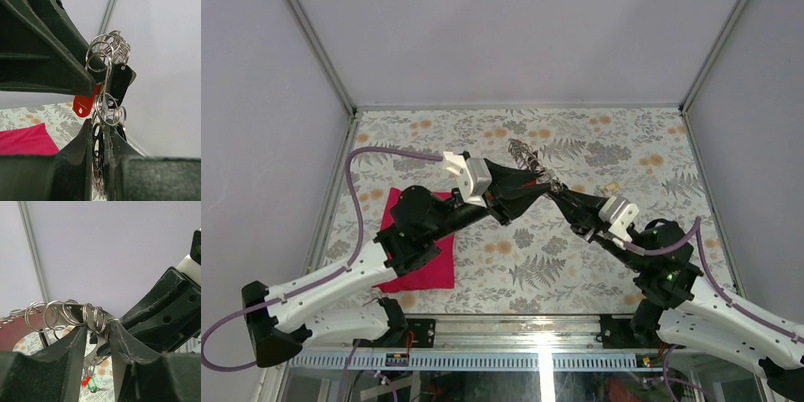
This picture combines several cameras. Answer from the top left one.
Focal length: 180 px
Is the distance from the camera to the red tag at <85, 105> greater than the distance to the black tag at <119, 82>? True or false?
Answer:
true
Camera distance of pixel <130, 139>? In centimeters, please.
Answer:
86.2 centimeters
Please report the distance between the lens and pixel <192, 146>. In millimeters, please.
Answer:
674 millimeters
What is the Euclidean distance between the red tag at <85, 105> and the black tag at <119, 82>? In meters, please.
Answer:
0.041 meters
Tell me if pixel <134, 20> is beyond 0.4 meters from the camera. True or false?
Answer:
true
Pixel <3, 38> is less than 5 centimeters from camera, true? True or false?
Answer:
false
